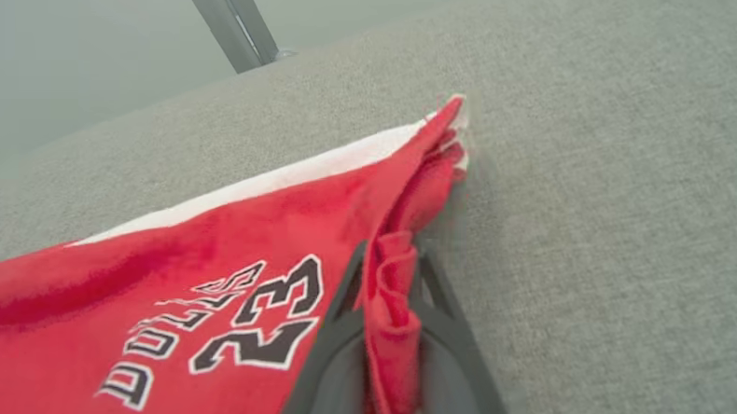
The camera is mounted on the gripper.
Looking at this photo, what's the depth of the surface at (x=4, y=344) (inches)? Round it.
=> 7 inches
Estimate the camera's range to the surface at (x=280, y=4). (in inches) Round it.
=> 25 inches
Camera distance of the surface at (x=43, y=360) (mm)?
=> 156 millimeters
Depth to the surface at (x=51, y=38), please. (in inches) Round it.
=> 25 inches
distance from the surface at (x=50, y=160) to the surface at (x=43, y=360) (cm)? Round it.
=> 24 centimeters
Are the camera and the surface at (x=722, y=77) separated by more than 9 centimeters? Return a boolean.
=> True
